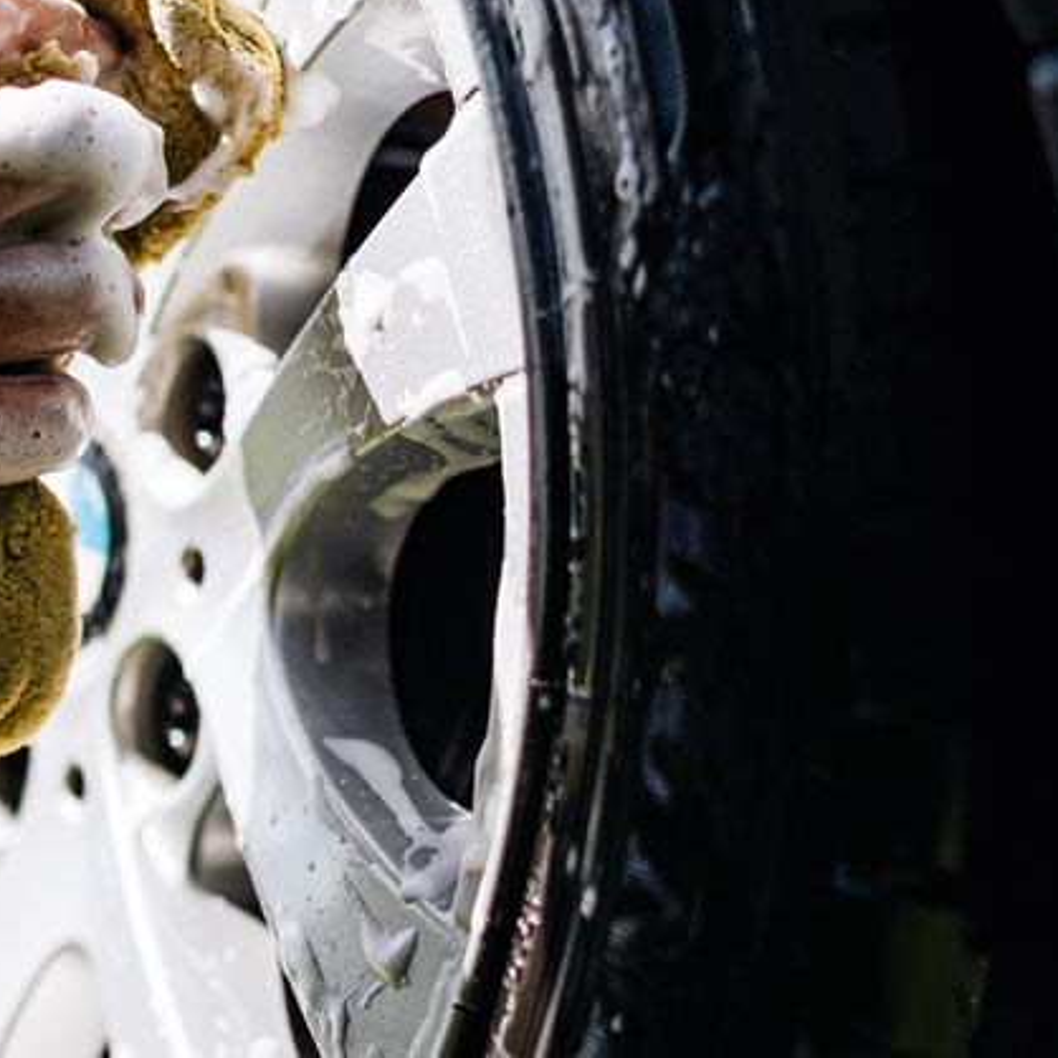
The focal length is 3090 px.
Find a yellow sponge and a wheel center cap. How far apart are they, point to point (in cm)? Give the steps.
Yellow sponge: pixel (216, 110), depth ≈ 69.1 cm
Wheel center cap: pixel (94, 535), depth ≈ 84.9 cm
Offset in the image plane ≈ 10.9 cm
Depth offset = 84.9 − 69.1 = 15.8 cm
Straight-line distance = √(offset in the image plane² + depth offset²) = √(10.9² + 15.8²) = 19.2 cm
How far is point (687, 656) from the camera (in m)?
0.595
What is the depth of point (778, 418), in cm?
59.0
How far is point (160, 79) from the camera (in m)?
0.692
